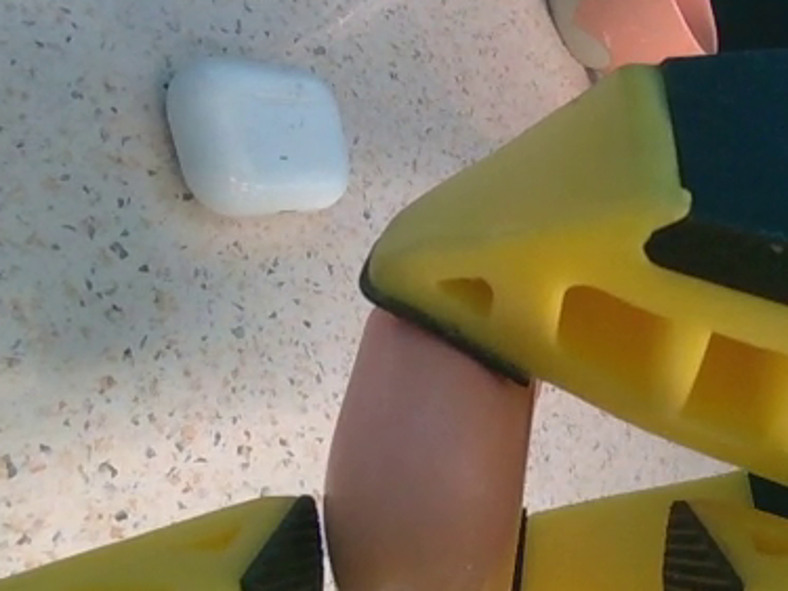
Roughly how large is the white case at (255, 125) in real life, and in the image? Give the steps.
True size ~ 4.3 cm
Opposite edges: (251, 62), (263, 215)
Apparent size = sqrt((263 - 251)**2 + (215 - 62)**2) = 153 px
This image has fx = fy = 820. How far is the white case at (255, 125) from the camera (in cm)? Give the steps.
Distance from the camera = focal length * true size / apparent size = 820 * 4.3 / 153 = 23.0 cm
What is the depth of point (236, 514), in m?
0.086
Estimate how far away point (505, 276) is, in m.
0.081
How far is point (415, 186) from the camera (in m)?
0.321
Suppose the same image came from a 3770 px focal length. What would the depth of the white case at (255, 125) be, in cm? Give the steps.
Distance from the camera = focal length * true size / apparent size = 3770 * 4.3 / 153 = 106.0 cm
